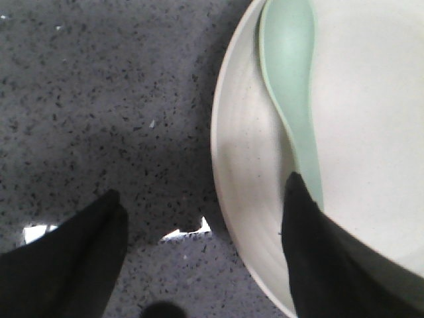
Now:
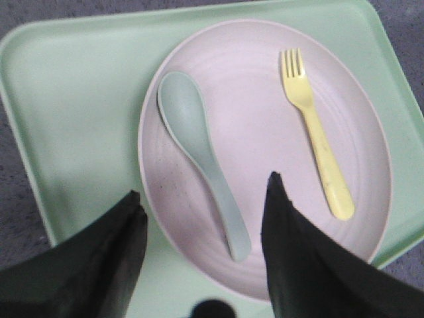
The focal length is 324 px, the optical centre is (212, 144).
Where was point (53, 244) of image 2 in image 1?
out of view
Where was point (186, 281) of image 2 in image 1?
out of view
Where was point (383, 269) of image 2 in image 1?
out of view
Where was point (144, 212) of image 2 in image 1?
on the gripper
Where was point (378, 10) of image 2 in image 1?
out of view
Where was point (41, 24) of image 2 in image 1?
out of view
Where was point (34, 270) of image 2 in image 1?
on the gripper
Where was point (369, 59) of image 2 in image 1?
out of view
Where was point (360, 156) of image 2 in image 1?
out of view
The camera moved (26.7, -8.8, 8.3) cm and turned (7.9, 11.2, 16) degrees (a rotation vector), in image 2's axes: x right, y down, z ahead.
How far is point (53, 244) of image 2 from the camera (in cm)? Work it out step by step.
Match in image 1: out of view, so can't triangulate
Depth ≈ 19.2 cm
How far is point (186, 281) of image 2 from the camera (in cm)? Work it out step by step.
Match in image 1: out of view, so can't triangulate
Depth ≈ 22.3 cm
